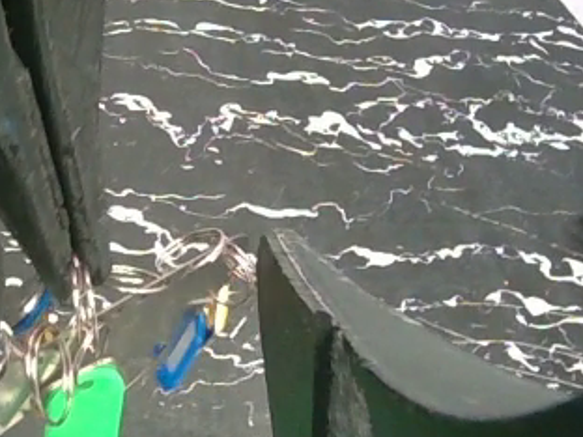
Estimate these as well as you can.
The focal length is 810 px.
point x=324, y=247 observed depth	52.5 centimetres.
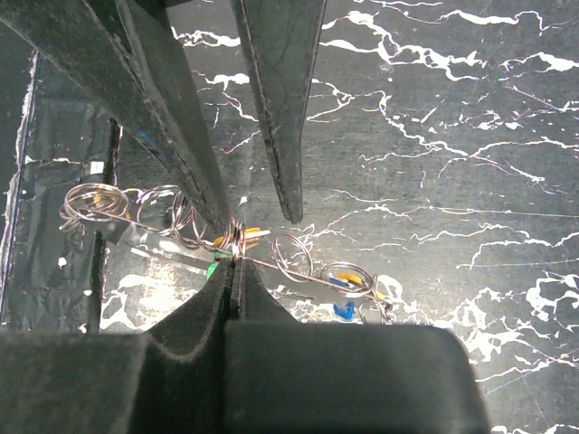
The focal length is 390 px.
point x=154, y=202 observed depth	28.4 centimetres.
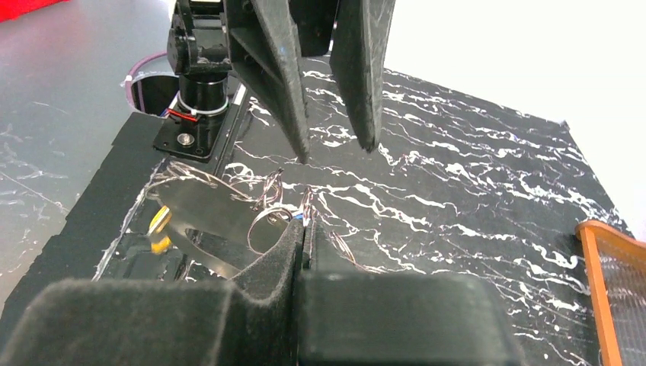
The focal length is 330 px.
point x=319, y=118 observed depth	52.9 centimetres.
